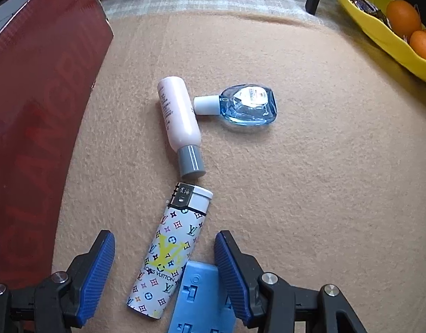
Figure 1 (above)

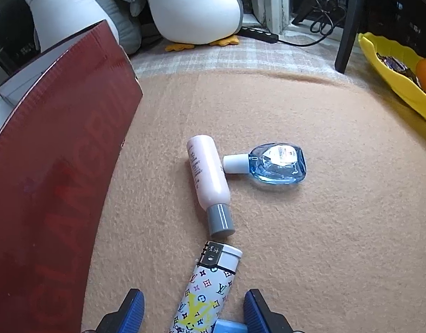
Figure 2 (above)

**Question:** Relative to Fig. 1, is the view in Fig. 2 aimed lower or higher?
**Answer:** higher

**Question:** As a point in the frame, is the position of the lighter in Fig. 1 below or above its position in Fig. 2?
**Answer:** above

